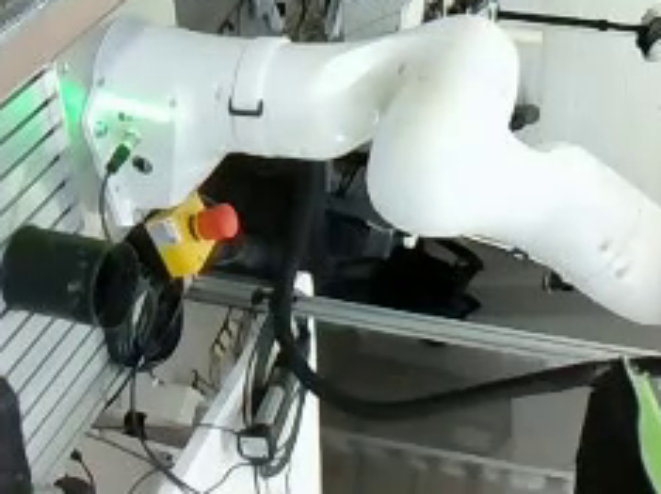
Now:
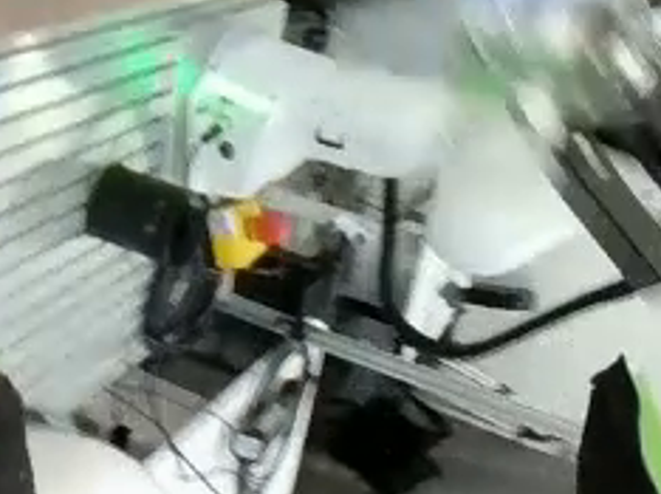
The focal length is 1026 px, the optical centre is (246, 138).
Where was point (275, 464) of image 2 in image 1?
[293, 427]
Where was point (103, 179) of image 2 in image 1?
[11, 249]
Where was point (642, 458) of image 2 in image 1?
on the gripper
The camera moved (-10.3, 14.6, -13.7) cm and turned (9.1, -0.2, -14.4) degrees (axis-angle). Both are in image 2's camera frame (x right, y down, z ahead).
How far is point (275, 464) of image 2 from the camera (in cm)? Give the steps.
Same point in image 1: (293, 427)
Lens distortion: too large to triangulate
Depth by eye ≈ 140.4 cm
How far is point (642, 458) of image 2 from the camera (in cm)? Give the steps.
Same point in image 1: it moves with the camera, so can't triangulate
Depth by eye ≈ 11.5 cm
